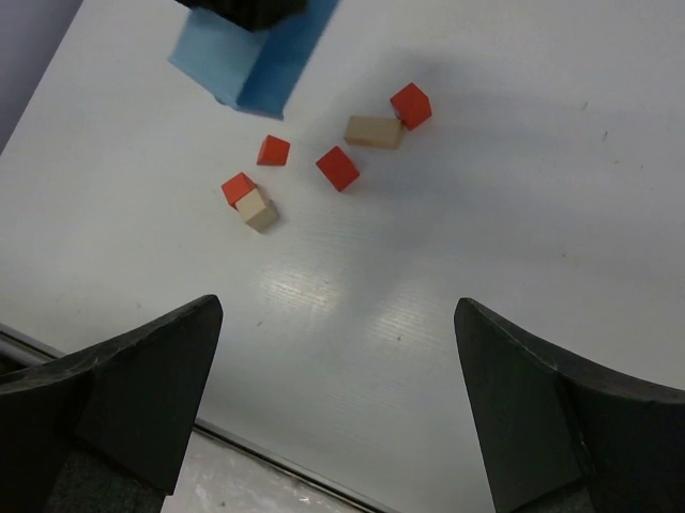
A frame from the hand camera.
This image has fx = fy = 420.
The z-distance from the camera to the surface at (191, 479) is 40 cm.
The surface at (135, 332) is at a depth of 11 cm.
The surface at (315, 255) sits 44 cm from the camera.
For the surface at (300, 327) versus the surface at (473, 341), closer to the camera is the surface at (473, 341).
The distance from the camera to the surface at (124, 136) comes out to 58 cm.
Relative to the camera, the surface at (198, 99) sits at a depth of 56 cm.
The surface at (300, 327) lies at a distance from the surface at (135, 332) of about 32 cm.
